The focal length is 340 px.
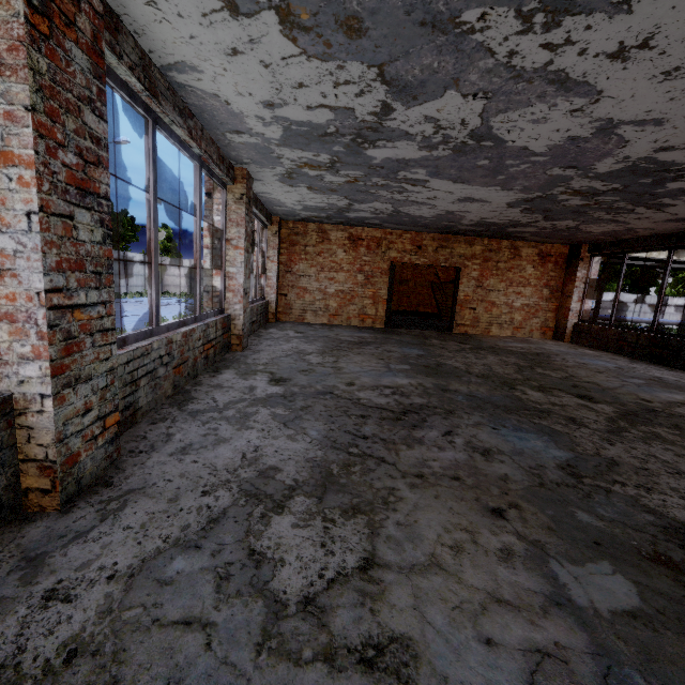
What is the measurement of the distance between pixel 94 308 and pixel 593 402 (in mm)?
5892

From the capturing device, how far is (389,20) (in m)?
2.35

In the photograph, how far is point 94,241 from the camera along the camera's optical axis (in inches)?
83.0

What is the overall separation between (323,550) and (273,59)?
3665 millimetres

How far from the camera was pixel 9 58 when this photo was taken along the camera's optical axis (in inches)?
61.5

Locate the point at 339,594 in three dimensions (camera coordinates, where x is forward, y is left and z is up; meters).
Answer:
(1.58, 0.01, -1.16)

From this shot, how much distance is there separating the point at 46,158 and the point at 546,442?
434 centimetres

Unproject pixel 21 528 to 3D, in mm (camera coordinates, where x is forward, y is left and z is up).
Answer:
(1825, 1708, -990)

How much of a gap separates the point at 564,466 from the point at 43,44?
14.4 feet

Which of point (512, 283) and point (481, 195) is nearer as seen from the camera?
point (481, 195)

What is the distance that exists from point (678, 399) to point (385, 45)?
6482 mm

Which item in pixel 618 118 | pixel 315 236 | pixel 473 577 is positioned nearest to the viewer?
pixel 473 577

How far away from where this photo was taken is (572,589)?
1.71 m

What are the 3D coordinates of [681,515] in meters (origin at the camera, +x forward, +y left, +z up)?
(2.38, -2.36, -1.20)

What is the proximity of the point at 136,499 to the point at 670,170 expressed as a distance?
6.97 m

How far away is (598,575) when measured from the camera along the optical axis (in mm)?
1807

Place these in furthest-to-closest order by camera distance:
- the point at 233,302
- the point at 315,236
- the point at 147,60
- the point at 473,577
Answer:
1. the point at 315,236
2. the point at 233,302
3. the point at 147,60
4. the point at 473,577

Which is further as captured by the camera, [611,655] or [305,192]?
[305,192]

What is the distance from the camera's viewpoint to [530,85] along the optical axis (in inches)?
116

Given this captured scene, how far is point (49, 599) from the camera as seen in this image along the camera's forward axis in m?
1.45

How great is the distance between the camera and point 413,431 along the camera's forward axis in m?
3.42

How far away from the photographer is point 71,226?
190cm

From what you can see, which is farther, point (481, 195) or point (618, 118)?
point (481, 195)
